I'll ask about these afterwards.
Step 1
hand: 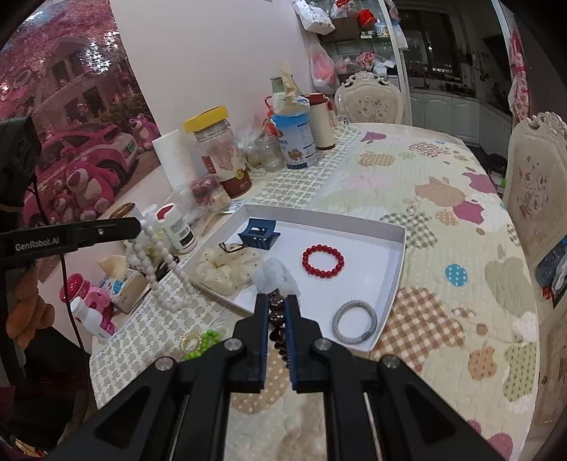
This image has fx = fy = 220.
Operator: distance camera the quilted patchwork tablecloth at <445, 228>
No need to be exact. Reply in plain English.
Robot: It's about 13 inches away.
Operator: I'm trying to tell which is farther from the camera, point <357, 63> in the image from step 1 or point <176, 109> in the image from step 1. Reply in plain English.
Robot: Point <357, 63> in the image from step 1, I'd say.
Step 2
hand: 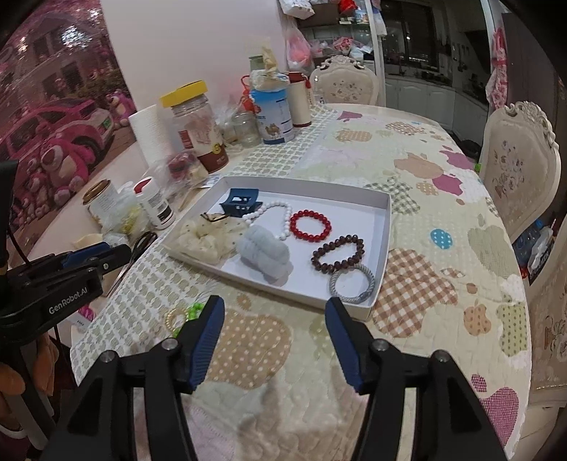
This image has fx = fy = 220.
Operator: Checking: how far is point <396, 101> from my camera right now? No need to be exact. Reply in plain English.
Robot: 97 inches.
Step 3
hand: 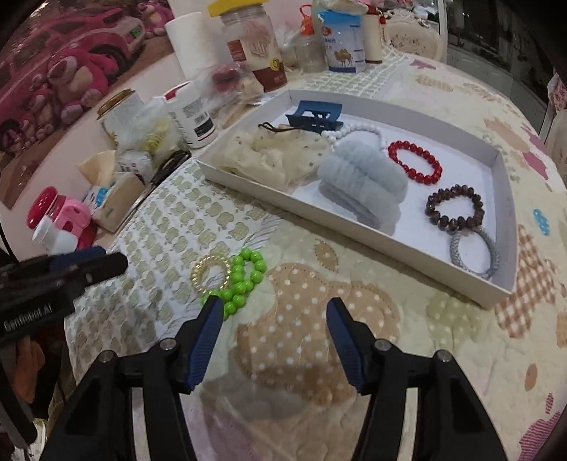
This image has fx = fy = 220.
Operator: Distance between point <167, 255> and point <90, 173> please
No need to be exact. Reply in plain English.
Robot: Approximately 9 inches.
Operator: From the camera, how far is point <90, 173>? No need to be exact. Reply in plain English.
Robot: Around 10 inches.
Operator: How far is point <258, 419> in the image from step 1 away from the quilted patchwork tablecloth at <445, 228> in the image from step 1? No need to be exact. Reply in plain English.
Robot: Straight line: 16 inches.
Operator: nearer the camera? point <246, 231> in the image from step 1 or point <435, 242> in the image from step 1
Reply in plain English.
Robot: I'd say point <435, 242> in the image from step 1.
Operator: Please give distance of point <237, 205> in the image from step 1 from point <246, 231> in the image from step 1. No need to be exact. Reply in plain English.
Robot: Around 7 inches, point to point.
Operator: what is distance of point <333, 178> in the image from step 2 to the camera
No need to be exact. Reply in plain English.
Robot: 17 inches or so.
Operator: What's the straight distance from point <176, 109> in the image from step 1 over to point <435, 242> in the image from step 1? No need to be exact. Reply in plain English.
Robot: About 28 inches.
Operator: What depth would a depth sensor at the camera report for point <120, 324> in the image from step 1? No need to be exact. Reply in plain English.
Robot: It's roughly 13 inches from the lens.
